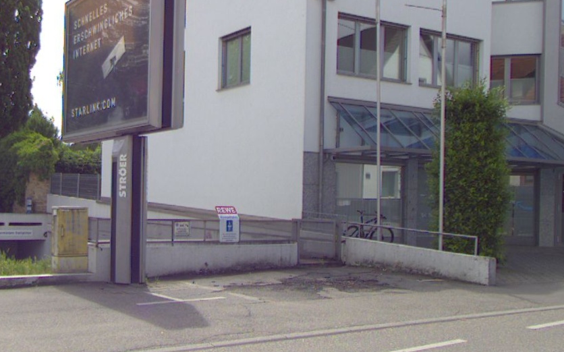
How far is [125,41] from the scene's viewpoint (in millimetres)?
11225

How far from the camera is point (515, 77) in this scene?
24078 millimetres

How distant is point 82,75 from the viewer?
12254 millimetres

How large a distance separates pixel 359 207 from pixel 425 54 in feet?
16.0

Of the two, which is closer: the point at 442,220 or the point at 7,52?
the point at 442,220

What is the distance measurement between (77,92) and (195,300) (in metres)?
5.43

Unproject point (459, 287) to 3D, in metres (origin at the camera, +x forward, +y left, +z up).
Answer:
(11.84, -2.83, -1.78)

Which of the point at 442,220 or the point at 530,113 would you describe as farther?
the point at 530,113

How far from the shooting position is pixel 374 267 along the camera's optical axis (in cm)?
1395

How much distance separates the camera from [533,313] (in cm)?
995

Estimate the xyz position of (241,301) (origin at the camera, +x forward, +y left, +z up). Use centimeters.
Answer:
(941, 59, -169)

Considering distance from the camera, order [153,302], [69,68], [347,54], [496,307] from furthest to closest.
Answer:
[347,54] > [69,68] > [496,307] > [153,302]

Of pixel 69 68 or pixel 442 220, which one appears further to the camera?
pixel 442 220

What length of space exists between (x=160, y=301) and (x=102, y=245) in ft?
9.36

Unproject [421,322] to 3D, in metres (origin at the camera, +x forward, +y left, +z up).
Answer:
(8.78, -1.68, -1.76)

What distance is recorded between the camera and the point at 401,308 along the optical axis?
970 cm

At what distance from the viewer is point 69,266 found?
1138cm

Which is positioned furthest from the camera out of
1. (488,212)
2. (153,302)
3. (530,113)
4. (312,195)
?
(530,113)

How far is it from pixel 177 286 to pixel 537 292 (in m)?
5.87

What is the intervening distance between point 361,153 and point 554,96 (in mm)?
7813

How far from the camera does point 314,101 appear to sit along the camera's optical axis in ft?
58.4

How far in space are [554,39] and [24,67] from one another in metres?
31.3

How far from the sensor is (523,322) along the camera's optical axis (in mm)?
9130
